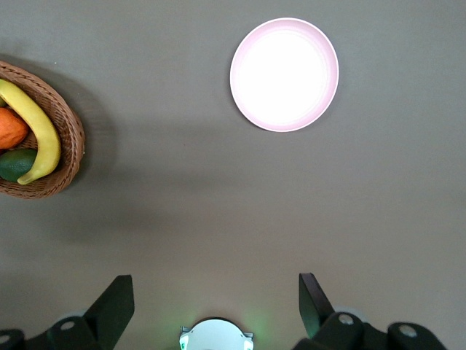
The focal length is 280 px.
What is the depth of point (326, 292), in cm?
66.7
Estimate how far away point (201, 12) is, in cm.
50.3
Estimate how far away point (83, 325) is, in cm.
10.3
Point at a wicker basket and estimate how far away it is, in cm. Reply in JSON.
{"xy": [67, 123], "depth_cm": 49.7}
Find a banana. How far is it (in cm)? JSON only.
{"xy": [49, 149], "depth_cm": 52.0}
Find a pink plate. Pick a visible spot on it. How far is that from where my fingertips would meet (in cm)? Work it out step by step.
Where the fingertips would meet: pixel (216, 278), depth ~ 16.4 cm
Pink plate: pixel (284, 72), depth ~ 51.8 cm
Forward = object depth - fingertip depth = 51.8 - 16.4 = 35.4 cm
Right of the fingertips ~ 10.2 cm
Down from the fingertips ~ -25.0 cm
Total distance = sqrt(forward**2 + right**2 + down**2) = sqrt(35.4**2 + 10.2**2 + (-25.0)**2) = 44.5 cm
